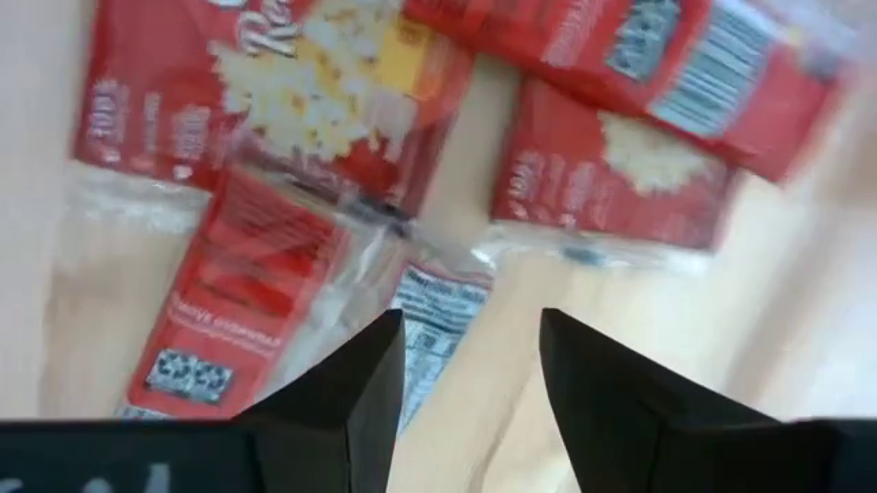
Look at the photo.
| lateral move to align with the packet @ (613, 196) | Right 55 millimeters. |
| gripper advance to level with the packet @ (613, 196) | 65 millimeters. |
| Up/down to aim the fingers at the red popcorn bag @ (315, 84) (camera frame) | Up. |
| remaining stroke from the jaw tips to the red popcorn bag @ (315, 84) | 44 millimeters. |
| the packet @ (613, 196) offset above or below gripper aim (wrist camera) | Up 16 millimeters. |
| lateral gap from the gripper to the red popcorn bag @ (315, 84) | Left 46 millimeters. |
